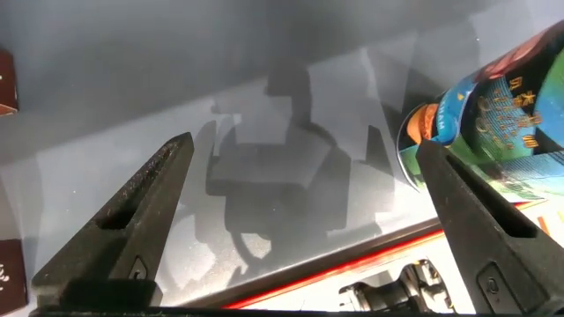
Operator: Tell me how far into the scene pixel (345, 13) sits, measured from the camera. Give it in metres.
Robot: 0.19 m
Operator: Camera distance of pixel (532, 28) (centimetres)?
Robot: 19 cm
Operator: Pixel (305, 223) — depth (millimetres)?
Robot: 178 mm
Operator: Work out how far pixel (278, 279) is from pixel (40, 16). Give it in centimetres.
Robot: 24 cm
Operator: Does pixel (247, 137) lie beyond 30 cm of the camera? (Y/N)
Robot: N
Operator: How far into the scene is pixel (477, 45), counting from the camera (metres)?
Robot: 0.19 m
